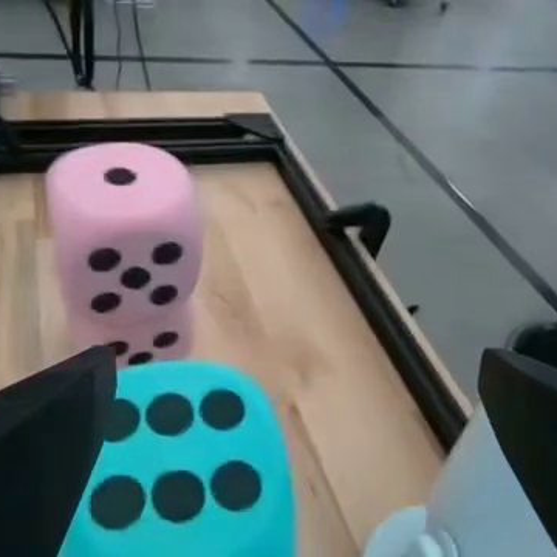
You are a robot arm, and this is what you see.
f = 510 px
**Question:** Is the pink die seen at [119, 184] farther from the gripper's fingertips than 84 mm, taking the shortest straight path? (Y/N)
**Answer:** Y

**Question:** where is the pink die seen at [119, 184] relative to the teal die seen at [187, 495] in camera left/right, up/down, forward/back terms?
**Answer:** 50 mm left; 120 mm up; 107 mm forward

